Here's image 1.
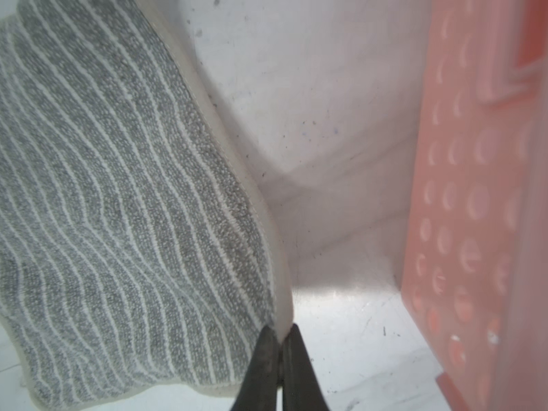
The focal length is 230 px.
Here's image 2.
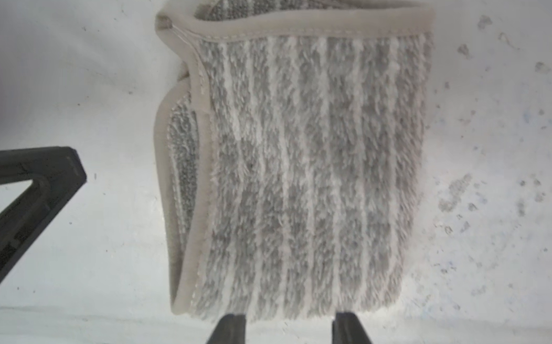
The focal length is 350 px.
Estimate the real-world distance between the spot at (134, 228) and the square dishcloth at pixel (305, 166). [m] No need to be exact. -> 0.10 meters
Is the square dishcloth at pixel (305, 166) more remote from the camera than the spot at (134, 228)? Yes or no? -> no
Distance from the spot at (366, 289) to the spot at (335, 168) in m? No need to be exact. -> 0.06 meters
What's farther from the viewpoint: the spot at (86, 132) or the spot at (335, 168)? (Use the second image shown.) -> the spot at (86, 132)
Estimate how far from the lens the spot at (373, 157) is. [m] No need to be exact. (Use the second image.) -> 0.16 meters
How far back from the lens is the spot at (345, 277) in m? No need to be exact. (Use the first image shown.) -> 0.13 meters
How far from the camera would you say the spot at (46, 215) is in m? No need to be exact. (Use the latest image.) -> 0.13 meters
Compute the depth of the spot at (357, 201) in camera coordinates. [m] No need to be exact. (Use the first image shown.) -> 0.12 meters
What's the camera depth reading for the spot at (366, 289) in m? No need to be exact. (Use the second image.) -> 0.18 meters
